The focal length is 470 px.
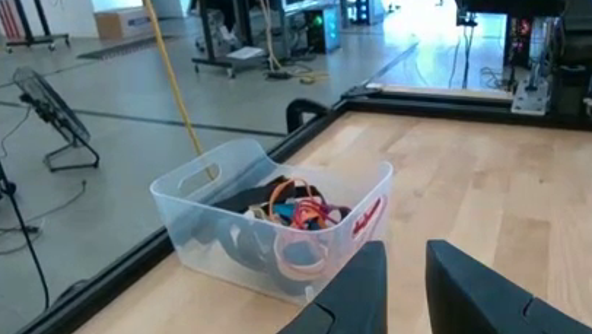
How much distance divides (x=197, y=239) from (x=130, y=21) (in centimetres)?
617.2

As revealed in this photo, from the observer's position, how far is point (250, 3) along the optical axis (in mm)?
4919

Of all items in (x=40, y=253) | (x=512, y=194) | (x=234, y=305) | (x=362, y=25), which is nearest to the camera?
(x=234, y=305)

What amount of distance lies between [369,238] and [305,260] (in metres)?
0.086

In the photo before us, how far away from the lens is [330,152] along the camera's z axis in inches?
26.65

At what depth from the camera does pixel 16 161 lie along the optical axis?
309.0 centimetres

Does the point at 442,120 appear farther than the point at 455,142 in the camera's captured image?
Yes

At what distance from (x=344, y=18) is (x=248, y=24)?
43.20 inches

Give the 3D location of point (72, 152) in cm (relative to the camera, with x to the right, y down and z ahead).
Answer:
(-138.2, -9.1, 314.8)

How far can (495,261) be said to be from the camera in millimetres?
407

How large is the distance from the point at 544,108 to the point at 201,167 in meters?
0.523

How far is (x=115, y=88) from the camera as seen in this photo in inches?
176.81

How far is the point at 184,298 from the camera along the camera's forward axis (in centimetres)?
41.7

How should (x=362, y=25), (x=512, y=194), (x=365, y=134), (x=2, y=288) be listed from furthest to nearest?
(x=362, y=25) → (x=2, y=288) → (x=365, y=134) → (x=512, y=194)

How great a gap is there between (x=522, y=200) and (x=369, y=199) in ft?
0.722

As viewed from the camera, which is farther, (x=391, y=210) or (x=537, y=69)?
(x=537, y=69)

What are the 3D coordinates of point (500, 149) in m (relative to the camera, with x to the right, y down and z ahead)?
(0.285, -0.025, 0.625)

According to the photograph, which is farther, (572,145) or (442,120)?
(442,120)

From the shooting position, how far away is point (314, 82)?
3959 mm

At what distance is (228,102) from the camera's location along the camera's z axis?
3.807 m

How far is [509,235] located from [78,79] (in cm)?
514.5

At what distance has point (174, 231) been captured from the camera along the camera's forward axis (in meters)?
0.432

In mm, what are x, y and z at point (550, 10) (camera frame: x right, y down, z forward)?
(637, -393, 1109)
